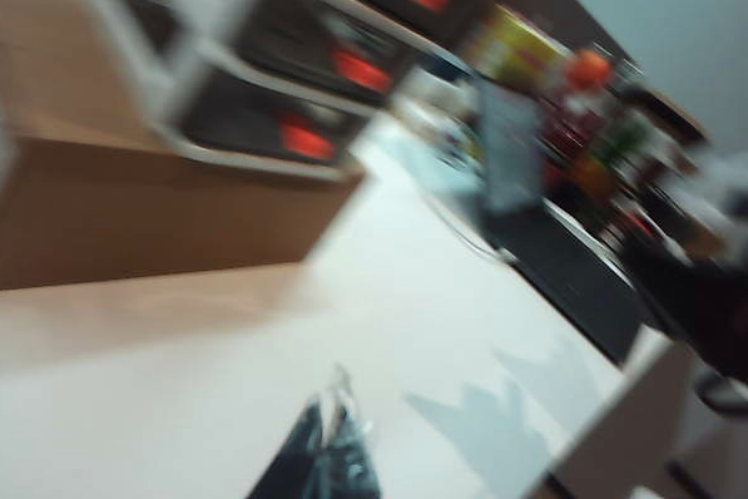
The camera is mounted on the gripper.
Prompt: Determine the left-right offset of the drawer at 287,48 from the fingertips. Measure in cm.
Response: Left by 4.0cm.

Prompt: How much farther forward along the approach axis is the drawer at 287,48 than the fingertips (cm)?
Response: Approx. 21.5cm.

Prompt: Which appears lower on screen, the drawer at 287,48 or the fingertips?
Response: The fingertips.

